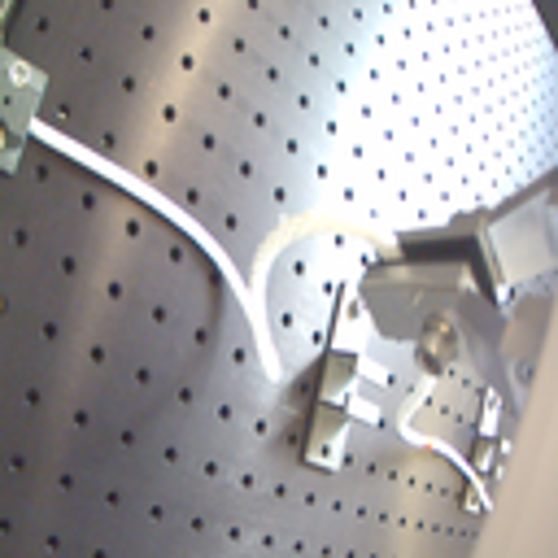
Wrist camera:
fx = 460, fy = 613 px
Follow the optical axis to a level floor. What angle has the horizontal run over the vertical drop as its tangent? About 35 degrees
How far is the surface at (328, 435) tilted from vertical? About 89 degrees
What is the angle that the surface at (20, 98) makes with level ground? About 6 degrees
